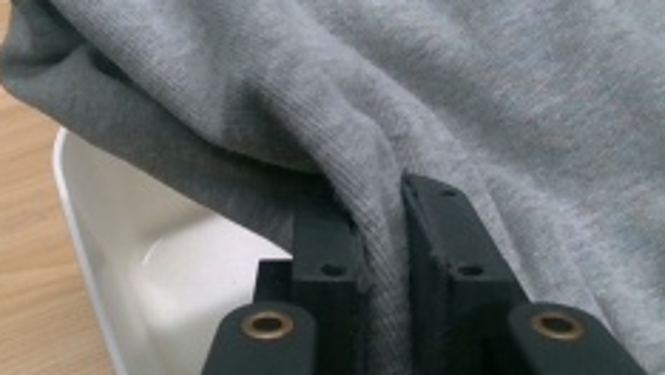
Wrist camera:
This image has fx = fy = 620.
1. how far away is pixel (470, 160) from the camera in this shot
A: 13.1 cm
B: 33.1 cm
C: 20.8 cm
D: 52.6 cm
A
2. What's the depth to pixel (578, 228)?
A: 14.6 cm
B: 6.0 cm
C: 3.8 cm
D: 9.3 cm
A
3. Using depth, how far is pixel (598, 228) from pixel (660, 12)?
A: 75.8 cm
B: 15.7 cm
C: 34.5 cm
D: 7.1 cm
D
4. Can you tell if pixel (174, 305) is closer to the camera than pixel (660, 12)?
A: Yes
B: No
B
5. In the actual world, pixel (174, 305) is how far from pixel (231, 353)?
A: 9.9 cm
B: 14.9 cm
C: 22.4 cm
C
